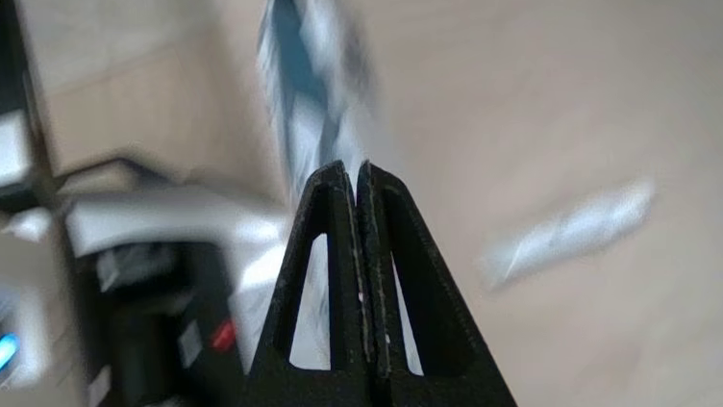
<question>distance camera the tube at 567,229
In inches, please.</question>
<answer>Somewhere near 11.0 inches.</answer>
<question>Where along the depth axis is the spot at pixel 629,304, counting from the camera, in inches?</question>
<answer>Roughly 10.7 inches from the viewpoint.</answer>
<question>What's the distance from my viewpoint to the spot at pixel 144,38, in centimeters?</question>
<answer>Roughly 123.2 centimeters from the viewpoint.</answer>
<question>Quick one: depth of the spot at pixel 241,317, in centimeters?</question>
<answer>It's roughly 81.1 centimeters from the lens.</answer>
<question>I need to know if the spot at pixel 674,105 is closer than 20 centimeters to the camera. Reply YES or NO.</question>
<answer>NO</answer>
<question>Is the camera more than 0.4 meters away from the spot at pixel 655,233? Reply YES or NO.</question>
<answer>NO</answer>
